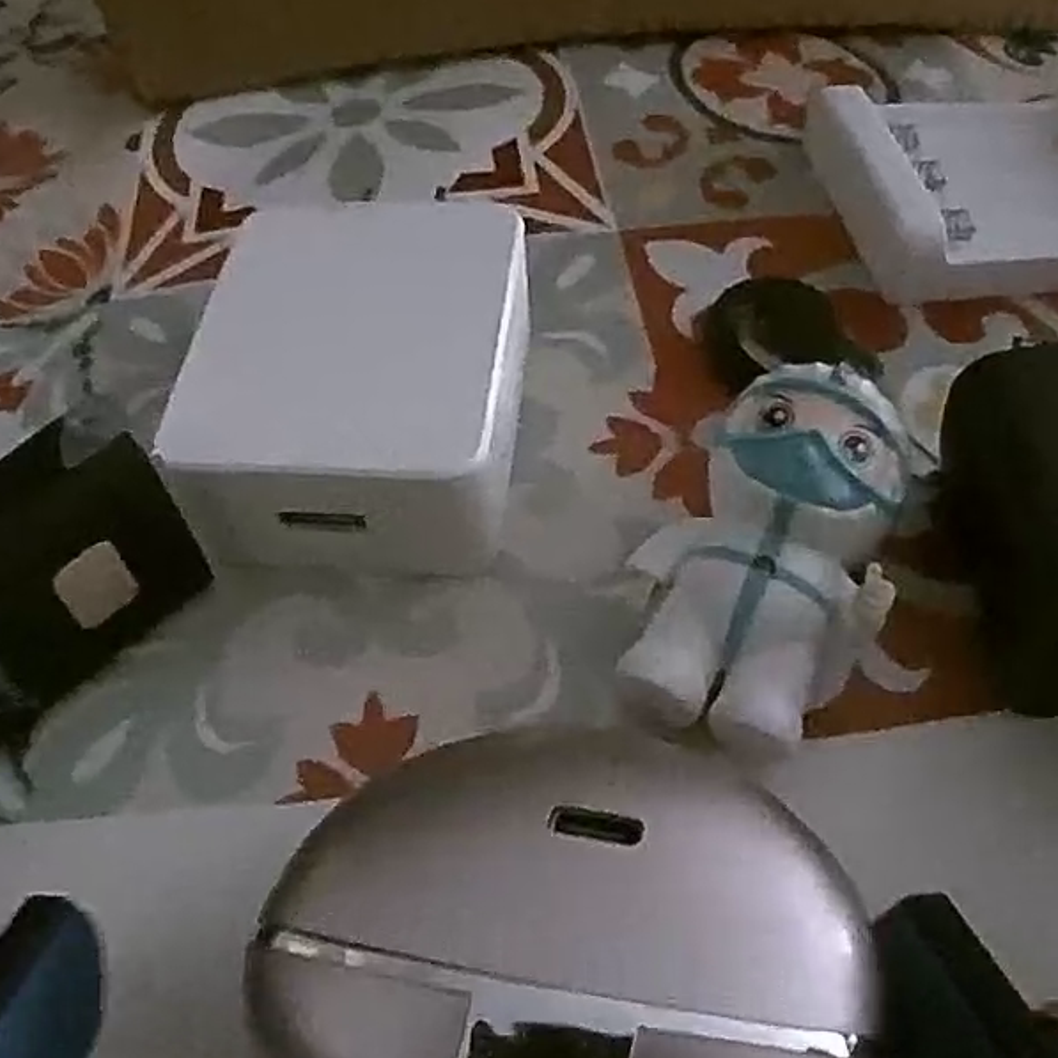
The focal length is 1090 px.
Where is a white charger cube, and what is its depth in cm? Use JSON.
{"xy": [355, 415], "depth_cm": 13.3}
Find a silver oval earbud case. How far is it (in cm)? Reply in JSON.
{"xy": [567, 1009], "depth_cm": 8.8}
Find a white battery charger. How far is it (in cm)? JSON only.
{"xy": [1011, 194], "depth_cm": 16.9}
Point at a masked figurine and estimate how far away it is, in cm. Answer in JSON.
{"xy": [762, 548], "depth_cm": 12.3}
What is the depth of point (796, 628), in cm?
12.1
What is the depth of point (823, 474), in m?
0.12
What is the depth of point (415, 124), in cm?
20.3
